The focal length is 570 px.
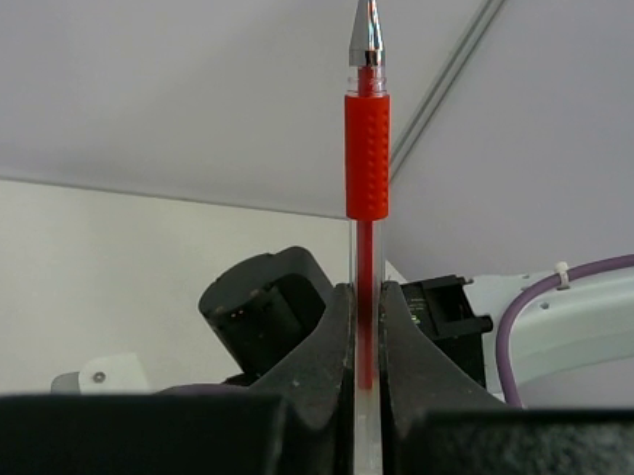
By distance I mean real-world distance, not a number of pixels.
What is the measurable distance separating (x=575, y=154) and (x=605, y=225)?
125 mm

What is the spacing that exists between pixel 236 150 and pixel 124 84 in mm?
212

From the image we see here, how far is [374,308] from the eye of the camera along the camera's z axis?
0.130 m

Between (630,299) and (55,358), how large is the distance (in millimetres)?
464

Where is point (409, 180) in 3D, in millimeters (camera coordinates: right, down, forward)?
(183, -112, 1112)

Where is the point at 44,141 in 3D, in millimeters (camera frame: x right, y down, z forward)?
(-336, -119, 734)

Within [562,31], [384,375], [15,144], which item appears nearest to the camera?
[384,375]

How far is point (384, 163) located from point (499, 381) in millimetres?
236

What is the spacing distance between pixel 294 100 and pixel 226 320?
2.146 feet

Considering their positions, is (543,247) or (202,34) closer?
(202,34)

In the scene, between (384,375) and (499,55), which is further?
(499,55)

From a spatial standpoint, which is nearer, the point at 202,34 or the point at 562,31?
the point at 202,34

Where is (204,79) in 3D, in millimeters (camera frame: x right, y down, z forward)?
(-154, -219, 797)

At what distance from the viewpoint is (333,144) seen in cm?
101.8

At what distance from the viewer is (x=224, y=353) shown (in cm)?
63.1

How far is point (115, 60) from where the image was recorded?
71.6cm

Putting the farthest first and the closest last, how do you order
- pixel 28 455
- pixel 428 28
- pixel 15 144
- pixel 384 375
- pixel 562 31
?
1. pixel 428 28
2. pixel 562 31
3. pixel 15 144
4. pixel 384 375
5. pixel 28 455

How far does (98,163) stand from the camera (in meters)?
0.795

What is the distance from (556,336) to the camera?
0.326 m

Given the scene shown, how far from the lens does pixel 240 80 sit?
0.831 meters

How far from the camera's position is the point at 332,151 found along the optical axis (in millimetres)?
1029

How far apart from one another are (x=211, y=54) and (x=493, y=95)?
501 millimetres

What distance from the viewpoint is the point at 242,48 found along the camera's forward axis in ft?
2.616
